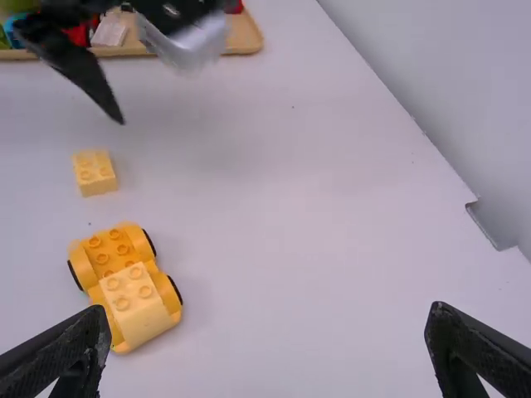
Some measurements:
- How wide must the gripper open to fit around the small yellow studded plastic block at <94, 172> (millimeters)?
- 34 millimeters
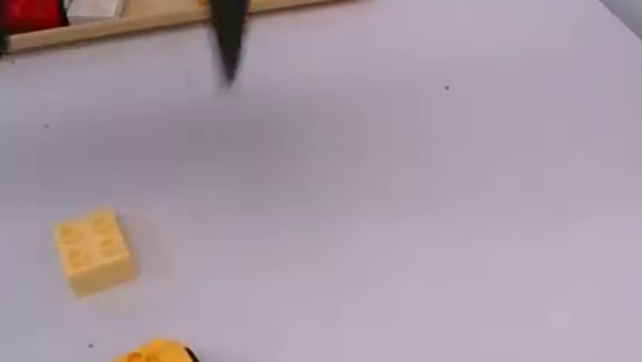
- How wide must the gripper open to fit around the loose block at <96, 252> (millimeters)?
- 33 millimeters
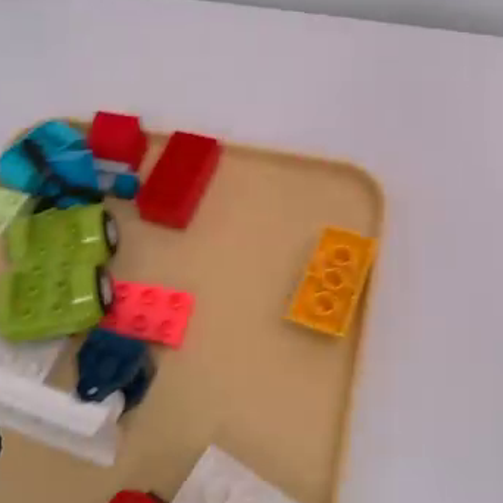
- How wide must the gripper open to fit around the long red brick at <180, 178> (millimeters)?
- 36 millimeters
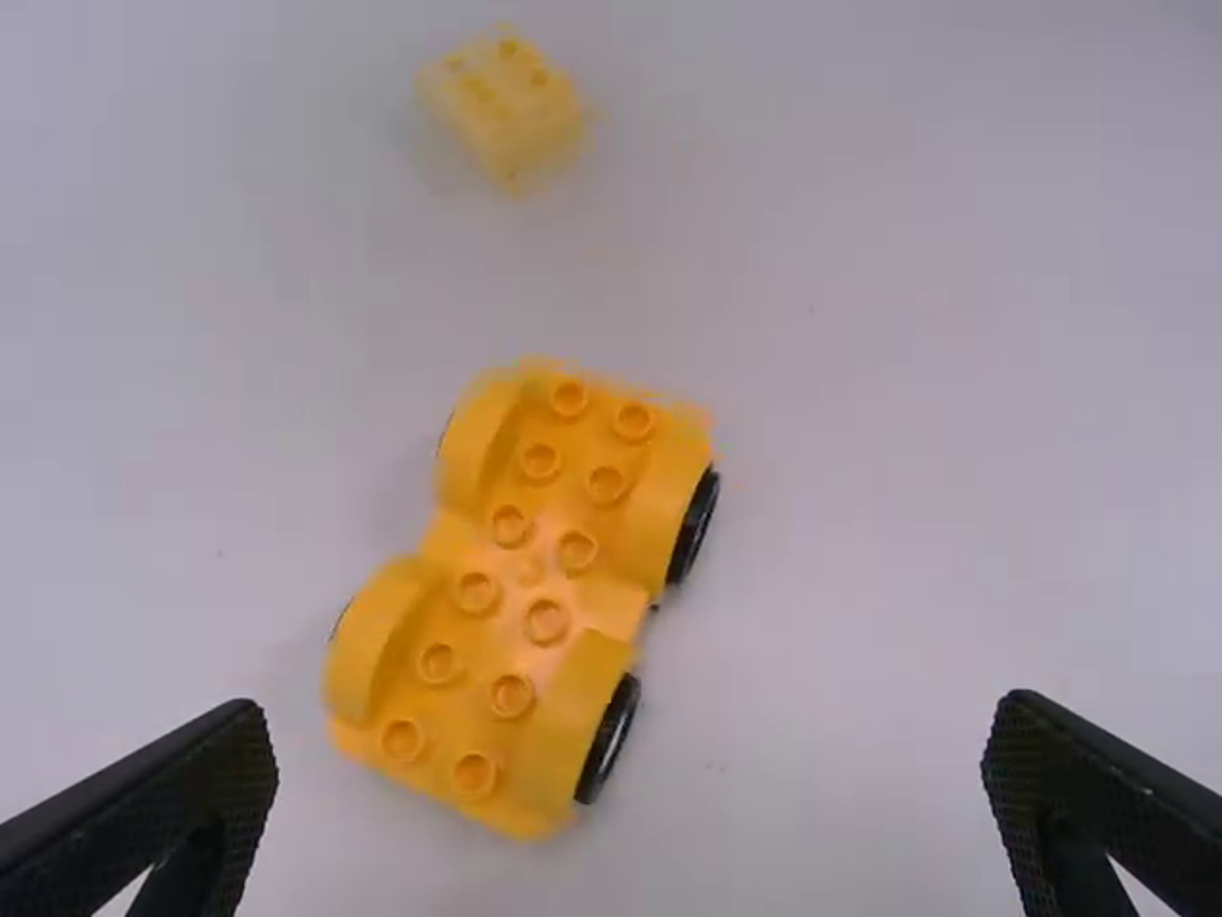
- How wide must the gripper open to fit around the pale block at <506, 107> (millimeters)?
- 45 millimeters
